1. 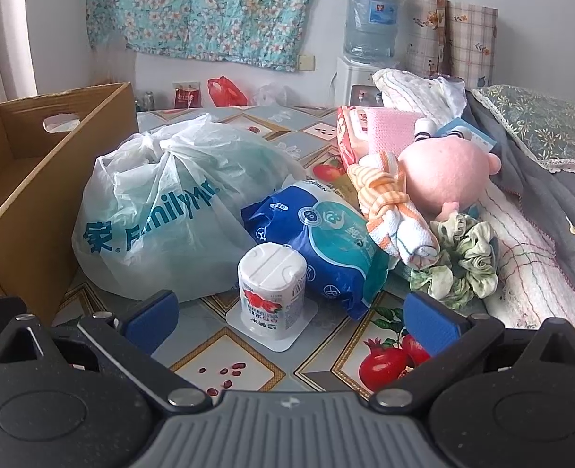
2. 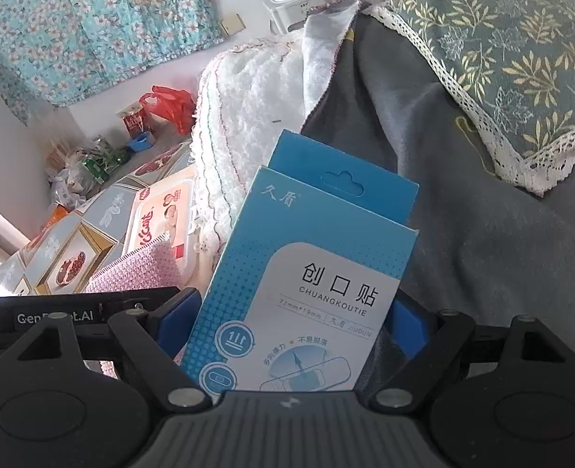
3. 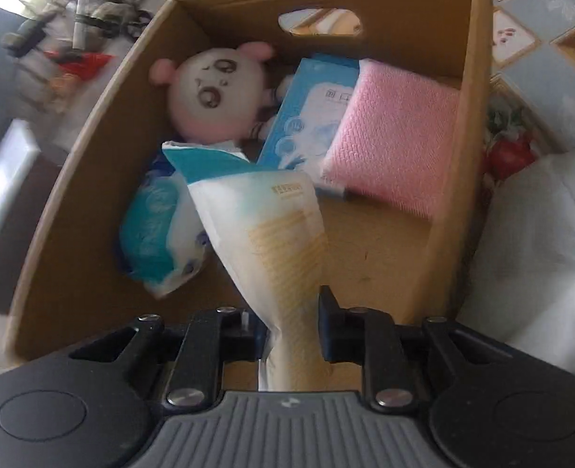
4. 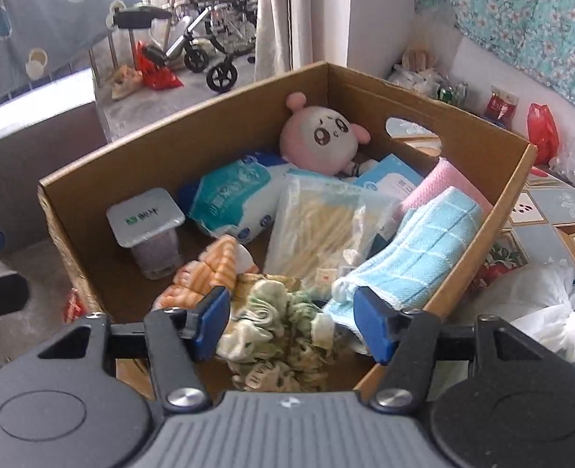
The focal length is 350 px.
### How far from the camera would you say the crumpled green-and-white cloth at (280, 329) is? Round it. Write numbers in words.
Twenty-three centimetres

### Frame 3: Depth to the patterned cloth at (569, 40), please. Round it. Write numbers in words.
Twenty-seven centimetres

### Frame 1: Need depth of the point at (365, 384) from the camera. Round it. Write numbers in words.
Twenty-seven centimetres

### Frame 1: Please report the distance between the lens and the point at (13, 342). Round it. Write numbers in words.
Seven centimetres

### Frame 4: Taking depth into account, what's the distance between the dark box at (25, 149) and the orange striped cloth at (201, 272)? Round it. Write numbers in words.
Ninety-two centimetres

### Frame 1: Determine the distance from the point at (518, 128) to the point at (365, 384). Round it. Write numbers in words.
Fifty-two centimetres

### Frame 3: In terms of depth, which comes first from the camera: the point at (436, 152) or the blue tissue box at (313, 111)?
The point at (436, 152)

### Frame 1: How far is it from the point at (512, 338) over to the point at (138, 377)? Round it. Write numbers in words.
Nine centimetres

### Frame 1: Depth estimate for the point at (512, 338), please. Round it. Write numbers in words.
Eight centimetres

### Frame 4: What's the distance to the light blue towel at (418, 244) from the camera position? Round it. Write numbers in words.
Twenty-seven centimetres

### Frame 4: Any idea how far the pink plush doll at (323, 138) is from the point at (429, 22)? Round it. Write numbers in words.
One hundred sixty-two centimetres

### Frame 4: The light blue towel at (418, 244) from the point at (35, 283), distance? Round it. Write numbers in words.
One hundred twelve centimetres

